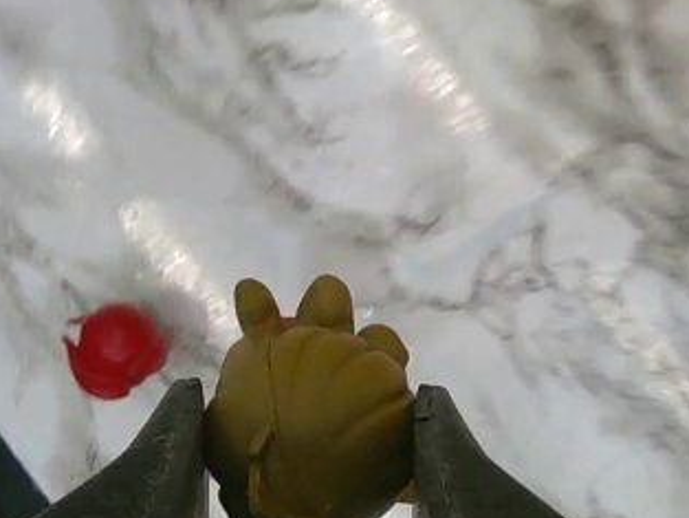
Operator: From this vantage point, how far off is the point at (80, 393)?
1) 38 cm
2) 22 cm
3) 65 cm
Robot: 1
Operator: What's the 3D distance the point at (309, 47) to the point at (661, 135)?
1) 15 cm
2) 129 cm
3) 63 cm
4) 30 cm
Robot: 1
Operator: distance the point at (80, 393) and the point at (152, 344)
1) 3 cm
2) 7 cm
Robot: 2
Operator: What's the camera depth reading for the point at (496, 340)?
1) 36 cm
2) 77 cm
3) 8 cm
4) 17 cm
Robot: 1
Operator: Estimate the distance between the camera and the point at (152, 344).
1) 62 cm
2) 34 cm
Robot: 2
Operator: Judge whether the point at (652, 168) lies more than 20 cm away from the camera.
1) Yes
2) No
Robot: 1
